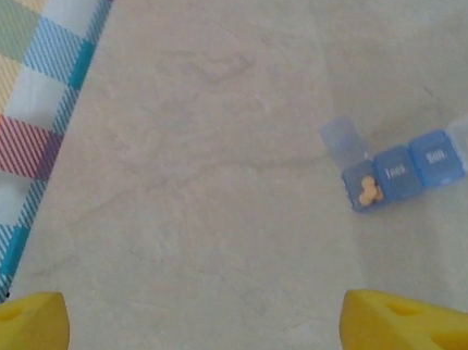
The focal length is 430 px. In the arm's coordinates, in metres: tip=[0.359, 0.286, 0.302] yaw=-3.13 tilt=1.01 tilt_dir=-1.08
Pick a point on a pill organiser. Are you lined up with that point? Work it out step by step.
Pill organiser: at (438, 157)
Going straight down, the gripper lands at: (443, 320)
Offset right in the image: about 0.023 m
Offset up in the image: about 0.114 m
Image right, in the arm's axes = (cos(yaw), sin(yaw)) = (cos(-3.13), sin(-3.13)) = (-1.000, -0.012)
Image up, in the arm's axes = (-sin(yaw), cos(yaw)) = (0.012, -1.000)
Move = offset right * image right + offset up * image up = 0.023 * (-1.000, -0.012) + 0.114 * (0.012, -1.000) = (-0.022, -0.114) m
Goal = tip + move = (0.359, 0.286) + (-0.022, -0.114) = (0.337, 0.172) m
Distance to move = sqrt((-0.022)^2 + (-0.114)^2) = 0.116 m
Lined up (within 0.02 m)? 0.116 >= 0.02, so no
